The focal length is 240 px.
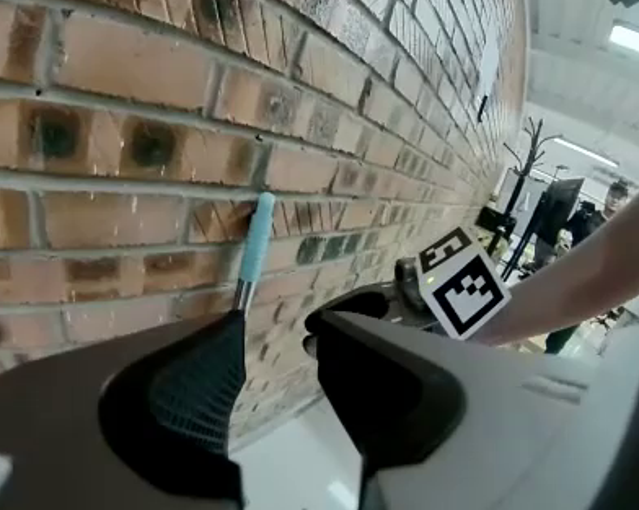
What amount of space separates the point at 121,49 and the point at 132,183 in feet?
0.33

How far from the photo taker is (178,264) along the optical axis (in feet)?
0.74

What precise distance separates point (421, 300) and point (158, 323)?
28.0 centimetres

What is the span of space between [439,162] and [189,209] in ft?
2.20

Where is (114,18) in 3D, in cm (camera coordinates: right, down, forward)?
(-12.5, -14.3, 7.3)

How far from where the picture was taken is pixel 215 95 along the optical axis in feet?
0.51

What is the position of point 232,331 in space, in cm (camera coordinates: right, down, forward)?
(-3.1, 2.9, 8.7)

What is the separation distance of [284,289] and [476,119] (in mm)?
922

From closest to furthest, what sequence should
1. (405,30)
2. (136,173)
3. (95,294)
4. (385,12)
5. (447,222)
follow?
(136,173)
(95,294)
(385,12)
(405,30)
(447,222)

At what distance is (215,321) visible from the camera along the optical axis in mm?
85

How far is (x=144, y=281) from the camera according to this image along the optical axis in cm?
20.7

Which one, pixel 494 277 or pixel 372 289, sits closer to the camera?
pixel 494 277

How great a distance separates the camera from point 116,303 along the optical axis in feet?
0.64

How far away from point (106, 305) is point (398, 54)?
48.7 cm

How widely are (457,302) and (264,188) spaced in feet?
0.70

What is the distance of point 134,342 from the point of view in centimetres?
5.8

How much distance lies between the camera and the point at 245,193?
0.773 ft

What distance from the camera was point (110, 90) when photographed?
0.10 meters

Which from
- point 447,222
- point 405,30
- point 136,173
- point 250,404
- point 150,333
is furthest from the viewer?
point 447,222

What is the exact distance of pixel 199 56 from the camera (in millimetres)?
128

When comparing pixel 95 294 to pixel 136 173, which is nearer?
pixel 136 173

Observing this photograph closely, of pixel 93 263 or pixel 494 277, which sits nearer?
pixel 93 263

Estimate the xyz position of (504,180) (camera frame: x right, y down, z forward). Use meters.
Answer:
(2.532, -0.872, 2.903)
